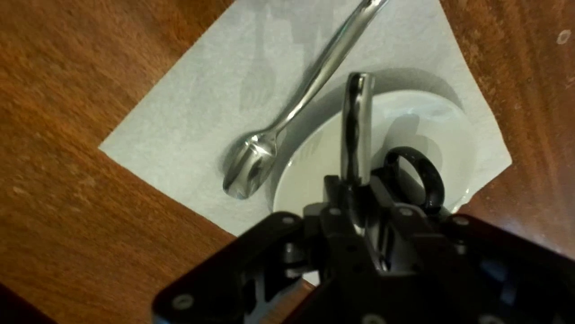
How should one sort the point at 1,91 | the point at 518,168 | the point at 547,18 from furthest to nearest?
the point at 518,168
the point at 547,18
the point at 1,91

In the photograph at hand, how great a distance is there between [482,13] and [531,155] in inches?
8.30

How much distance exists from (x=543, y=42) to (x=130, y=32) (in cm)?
37.0

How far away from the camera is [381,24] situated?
0.267 metres

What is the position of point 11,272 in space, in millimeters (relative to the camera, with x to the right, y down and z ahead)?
(-250, 99, 298)

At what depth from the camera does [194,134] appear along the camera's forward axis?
27.4cm

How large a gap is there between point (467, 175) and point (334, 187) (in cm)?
26.1

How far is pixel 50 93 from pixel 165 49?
85 mm

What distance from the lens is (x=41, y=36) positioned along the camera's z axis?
213 millimetres

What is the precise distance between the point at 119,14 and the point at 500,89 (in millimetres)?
350

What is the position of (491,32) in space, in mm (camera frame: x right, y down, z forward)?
(184, -119, 300)

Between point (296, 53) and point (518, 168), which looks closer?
point (296, 53)

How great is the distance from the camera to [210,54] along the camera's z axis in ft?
0.805

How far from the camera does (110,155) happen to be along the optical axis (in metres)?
0.265

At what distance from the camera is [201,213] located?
316 millimetres

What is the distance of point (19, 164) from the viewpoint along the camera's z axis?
25.1cm

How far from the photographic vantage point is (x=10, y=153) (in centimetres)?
24.4

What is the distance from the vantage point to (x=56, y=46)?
0.218m

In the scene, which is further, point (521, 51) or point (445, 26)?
point (521, 51)

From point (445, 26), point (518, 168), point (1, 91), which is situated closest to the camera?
point (1, 91)

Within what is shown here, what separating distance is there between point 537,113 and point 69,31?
1.478 feet

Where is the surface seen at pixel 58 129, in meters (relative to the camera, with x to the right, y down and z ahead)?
(-0.171, -0.025, 0.245)

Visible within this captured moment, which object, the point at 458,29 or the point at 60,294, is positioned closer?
the point at 458,29
